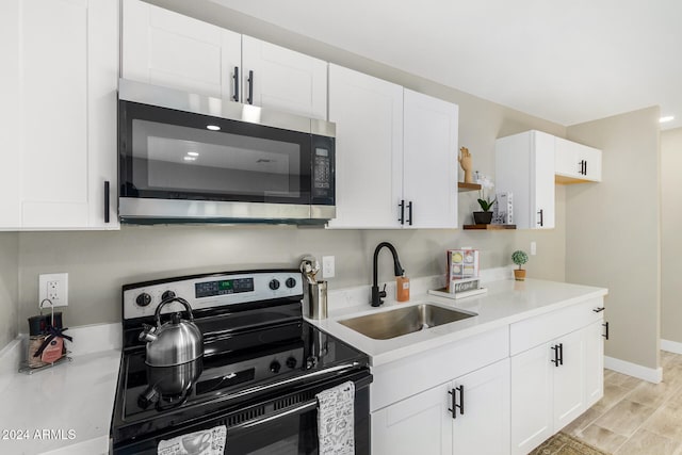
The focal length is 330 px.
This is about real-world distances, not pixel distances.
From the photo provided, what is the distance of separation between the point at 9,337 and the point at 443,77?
8.48ft

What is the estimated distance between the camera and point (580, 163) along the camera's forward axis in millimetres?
3014

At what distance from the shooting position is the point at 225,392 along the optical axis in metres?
0.96

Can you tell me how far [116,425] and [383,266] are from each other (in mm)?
1543

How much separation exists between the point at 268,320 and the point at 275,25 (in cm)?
148

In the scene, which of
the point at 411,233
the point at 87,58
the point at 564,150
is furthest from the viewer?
the point at 564,150

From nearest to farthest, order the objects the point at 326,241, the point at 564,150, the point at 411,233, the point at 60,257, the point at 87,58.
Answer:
the point at 87,58, the point at 60,257, the point at 326,241, the point at 411,233, the point at 564,150

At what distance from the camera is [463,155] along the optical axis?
233cm

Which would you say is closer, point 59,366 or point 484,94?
point 59,366

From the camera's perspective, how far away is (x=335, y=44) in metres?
1.89

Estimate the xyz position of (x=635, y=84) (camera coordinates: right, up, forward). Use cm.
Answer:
(217, 105, 245)

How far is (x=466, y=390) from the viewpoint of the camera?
5.10ft

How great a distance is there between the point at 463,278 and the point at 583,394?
3.88 ft

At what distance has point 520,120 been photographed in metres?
3.00

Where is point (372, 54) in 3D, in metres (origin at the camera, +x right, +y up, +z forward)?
(0.19, 1.05, 2.02)

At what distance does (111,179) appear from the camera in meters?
1.07

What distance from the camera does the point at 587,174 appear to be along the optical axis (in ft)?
10.1

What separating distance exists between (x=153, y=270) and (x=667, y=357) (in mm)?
4854

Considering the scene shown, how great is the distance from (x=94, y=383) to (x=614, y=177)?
161 inches

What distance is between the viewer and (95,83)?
104cm

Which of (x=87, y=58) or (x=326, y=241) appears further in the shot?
(x=326, y=241)

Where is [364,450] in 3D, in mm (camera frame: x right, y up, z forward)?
(85, -790, 1180)
